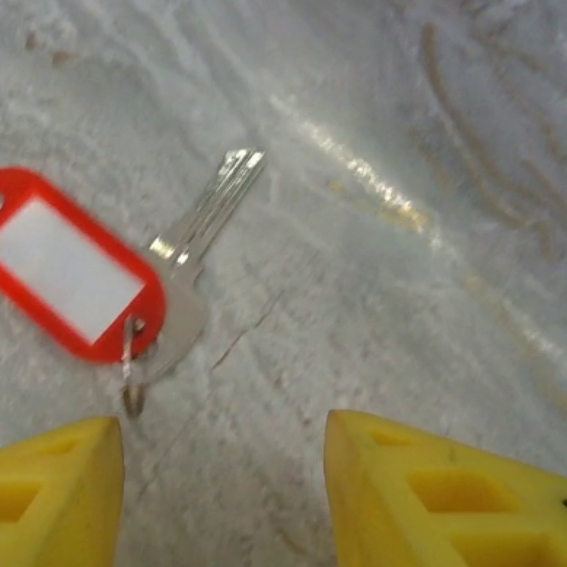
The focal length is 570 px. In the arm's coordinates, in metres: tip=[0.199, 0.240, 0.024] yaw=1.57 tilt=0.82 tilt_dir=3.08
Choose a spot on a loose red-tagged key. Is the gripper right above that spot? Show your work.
Loose red-tagged key: at (64, 263)
Where the gripper would land: (221, 442)
Error right in the image ~ -0.031 m
Error up in the image ~ 0.033 m
Image right, in the arm's axes = (cos(yaw), sin(yaw)) = (cos(1.57), sin(1.57)) = (0.001, 1.000)
Image up, in the arm's axes = (-sin(yaw), cos(yaw)) = (-1.000, 0.001)
Move = error right * image right + error up * image up = -0.031 * (0.001, 1.000) + 0.033 * (-1.000, 0.001) = (-0.033, -0.031) m
Target = tip + move = (0.199, 0.240) + (-0.033, -0.031) = (0.166, 0.209) m
Distance to move = sqrt((-0.033)**2 + (-0.031)**2) = 0.045 m
Lined up (within 0.02 m)? 0.045 >= 0.02, so no
